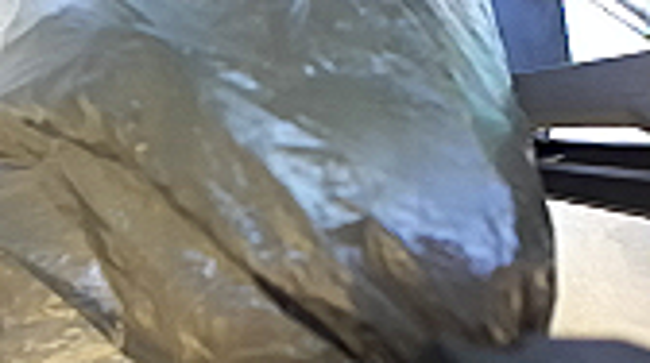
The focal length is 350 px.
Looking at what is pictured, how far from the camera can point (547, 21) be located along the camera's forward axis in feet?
1.781

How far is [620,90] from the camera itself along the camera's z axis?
17.7 centimetres

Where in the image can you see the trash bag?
(319,195)

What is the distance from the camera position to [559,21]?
0.557 meters

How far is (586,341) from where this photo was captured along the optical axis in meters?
0.085
